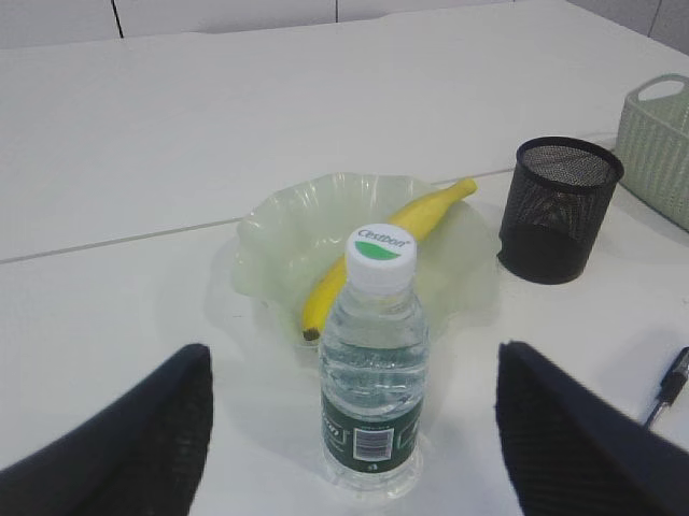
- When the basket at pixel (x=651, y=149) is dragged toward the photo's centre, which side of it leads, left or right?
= left
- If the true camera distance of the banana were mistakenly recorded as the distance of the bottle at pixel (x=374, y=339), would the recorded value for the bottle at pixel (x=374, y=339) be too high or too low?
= too high
